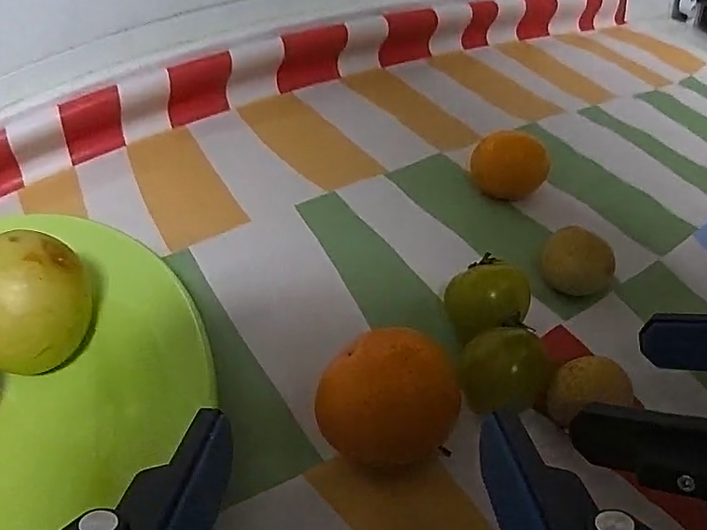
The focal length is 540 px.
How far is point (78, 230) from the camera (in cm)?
20.5
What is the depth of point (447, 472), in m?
0.152
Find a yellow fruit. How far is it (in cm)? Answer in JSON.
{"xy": [580, 265], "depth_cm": 18.9}
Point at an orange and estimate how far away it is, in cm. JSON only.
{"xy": [389, 392], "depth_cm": 13.6}
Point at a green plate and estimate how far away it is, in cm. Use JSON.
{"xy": [61, 440], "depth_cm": 15.3}
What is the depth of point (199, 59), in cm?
28.2
